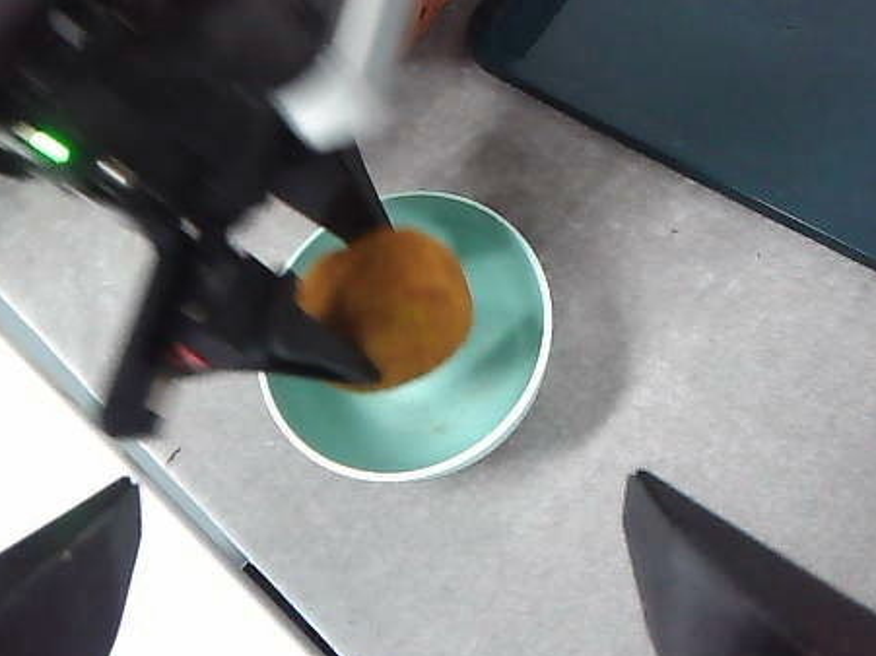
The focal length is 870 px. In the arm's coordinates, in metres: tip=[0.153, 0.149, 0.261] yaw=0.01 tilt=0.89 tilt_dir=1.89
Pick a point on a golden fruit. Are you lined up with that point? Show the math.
Golden fruit: pixel (383, 305)
Where the gripper would land, going straight down: (603, 650)
Gap right in the image ≈ -0.048 m
Gap up in the image ≈ 0.097 m
Image right, in the arm's axes = (cos(yaw), sin(yaw)) = (cos(0.01), sin(0.01)) = (1.000, 0.010)
Image up, in the arm's axes = (-sin(yaw), cos(yaw)) = (-0.010, 1.000)
Move = gap right × image right + gap up × image up = -0.048 × (1.000, 0.010) + 0.097 × (-0.010, 1.000) = (-0.049, 0.097) m
New position = tip + move = (0.153, 0.149) + (-0.049, 0.097) = (0.104, 0.246) m
Length of the move = √((-0.049)² + 0.097²) = 0.109 m
Lined up (within 0.02 m)? 0.109 ≥ 0.02, so no
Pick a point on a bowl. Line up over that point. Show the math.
Bowl: pixel (496, 381)
Where the gripper would land, going straight down: (603, 650)
Gap right in the image ≈ -0.031 m
Gap up in the image ≈ 0.102 m
Image right, in the arm's axes = (cos(yaw), sin(yaw)) = (cos(0.01), sin(0.01)) = (1.000, 0.010)
Image up, in the arm's axes = (-sin(yaw), cos(yaw)) = (-0.010, 1.000)
Move = gap right × image right + gap up × image up = -0.031 × (1.000, 0.010) + 0.102 × (-0.010, 1.000) = (-0.032, 0.102) m
New position = tip + move = (0.153, 0.149) + (-0.032, 0.102) = (0.121, 0.251) m
Length of the move = √((-0.032)² + 0.102²) = 0.107 m
Lined up before the move (within 0.02 m)? 0.107 ≥ 0.02, so no
